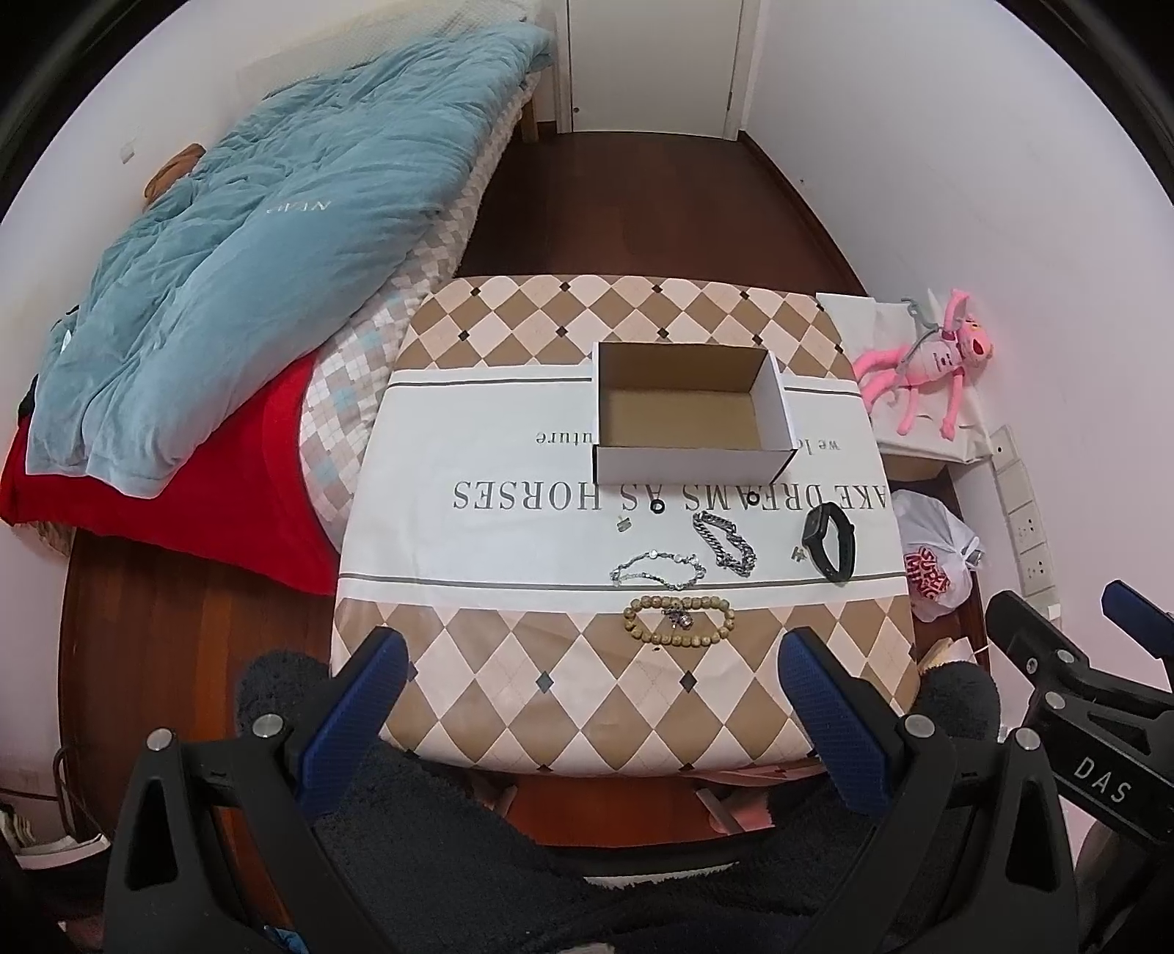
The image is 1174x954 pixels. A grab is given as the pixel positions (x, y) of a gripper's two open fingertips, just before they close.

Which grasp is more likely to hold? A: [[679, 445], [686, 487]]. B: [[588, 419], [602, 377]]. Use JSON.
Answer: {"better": "A", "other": "too_narrow"}

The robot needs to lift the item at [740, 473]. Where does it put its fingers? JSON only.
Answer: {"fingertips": [[568, 396], [622, 400]]}

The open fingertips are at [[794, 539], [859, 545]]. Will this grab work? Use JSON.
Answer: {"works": true}

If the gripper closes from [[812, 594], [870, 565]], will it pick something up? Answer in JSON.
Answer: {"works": false, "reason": "slips"}

